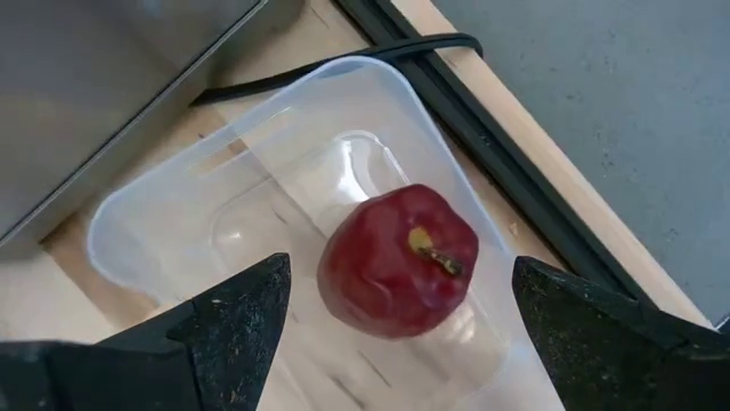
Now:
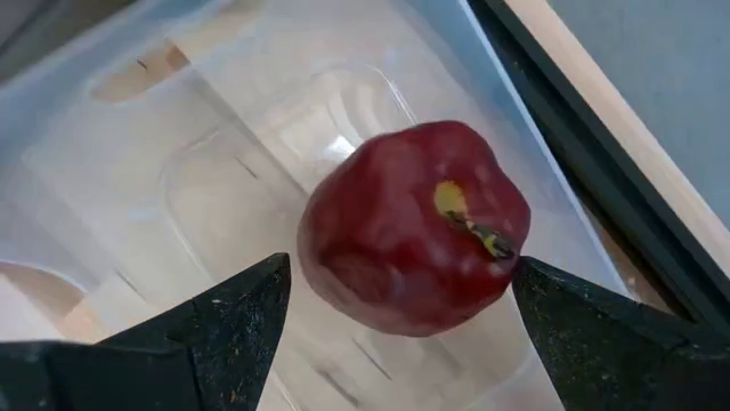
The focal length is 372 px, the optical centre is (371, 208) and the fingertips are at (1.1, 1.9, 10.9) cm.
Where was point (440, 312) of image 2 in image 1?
[421, 317]
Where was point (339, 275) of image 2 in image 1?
[355, 303]
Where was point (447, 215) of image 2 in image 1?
[419, 250]
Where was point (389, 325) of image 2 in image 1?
[388, 332]
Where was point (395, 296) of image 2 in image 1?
[389, 309]
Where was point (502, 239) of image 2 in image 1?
[456, 262]
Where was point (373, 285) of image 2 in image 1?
[377, 306]
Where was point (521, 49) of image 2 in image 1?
[483, 124]
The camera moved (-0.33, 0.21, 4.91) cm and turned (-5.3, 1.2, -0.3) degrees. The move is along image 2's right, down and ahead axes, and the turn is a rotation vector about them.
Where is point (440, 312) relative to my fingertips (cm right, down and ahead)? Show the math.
Match in image 1: (421, 317)
Lens distortion: small
Corrected for the turn = (421, 317) rotated by (5.3, -1.2, 0.3) degrees = (412, 281)
Disparity in y = 281 − 312 = -31 px
Pixels from centre = 281 − 208 = 73 px
Depth = (focal length × move down − pixels from centre × move ahead) / disparity = (372 × 0.21 − 73 × 4.91) / (-31) = (78.12 − 358.43) / (-31) = -280.31 / (-31) = 9.0 cm
Right of the camera = (x − centre x) × depth / focal length = (440 − 371) × 9.0 / 372 = 1.7 cm
Down from the camera = (y − centre y) × depth / focal length = (312 − 208) × 9.0 / 372 = 2.5 cm
From the fingertips = (right, down, depth) − fingertips = (1.7, 2.5, 9.0) − (1.1, 1.9, 10.9) = (0.6, 0.6, -1.9) cm
Between the fingers? yes
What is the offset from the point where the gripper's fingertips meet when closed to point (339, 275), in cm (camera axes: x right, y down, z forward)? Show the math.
Match in image 1: (355, 303)
Lens distortion: small
Corrected for the turn = (355, 303) rotated by (5.3, -1.2, 0.3) degrees = (347, 267)
Disparity in x = 347 − 339 = 8 px, too small to triangulate
Depth by eye ≈ 11.0 cm
Right of the camera = (x − centre x) × depth / focal length = (339 − 371) × 11.0 / 372 = -0.9 cm
Down from the camera = (y − centre y) × depth / focal length = (275 − 208) × 11.0 / 372 = 2.0 cm
From the fingertips = (right, down, depth) − fingertips = (-0.9, 2.0, 11.0) − (1.1, 1.9, 10.9) = (-2.0, 0.1, 0.1) cm
Between the fingers? maybe
